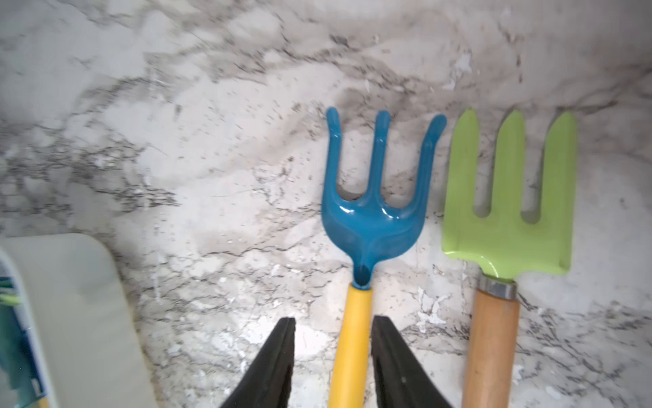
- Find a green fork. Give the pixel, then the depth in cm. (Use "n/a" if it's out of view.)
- (507, 226), 13.8cm
